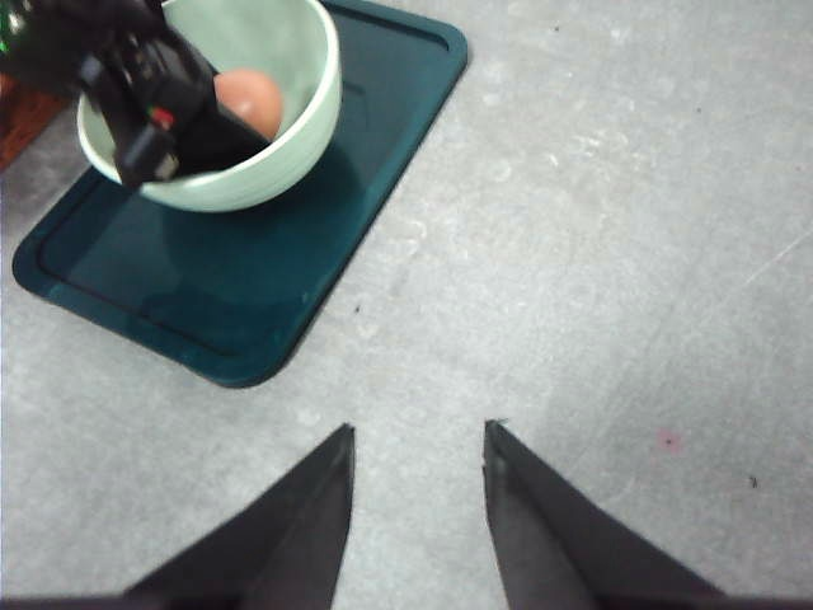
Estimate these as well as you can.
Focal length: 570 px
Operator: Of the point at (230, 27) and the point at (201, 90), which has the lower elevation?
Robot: The point at (230, 27).
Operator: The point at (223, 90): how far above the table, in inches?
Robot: 2.1 inches.
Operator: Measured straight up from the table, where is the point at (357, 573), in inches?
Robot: 0.0 inches.
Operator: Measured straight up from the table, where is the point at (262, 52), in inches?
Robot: 1.7 inches.
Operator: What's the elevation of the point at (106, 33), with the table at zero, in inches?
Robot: 4.7 inches.
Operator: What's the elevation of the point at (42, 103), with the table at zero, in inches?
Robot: 0.7 inches.
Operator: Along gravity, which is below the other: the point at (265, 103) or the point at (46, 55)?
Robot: The point at (265, 103).
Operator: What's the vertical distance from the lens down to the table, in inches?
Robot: 10.2 inches.
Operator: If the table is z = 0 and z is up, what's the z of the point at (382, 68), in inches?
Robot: 0.0 inches.
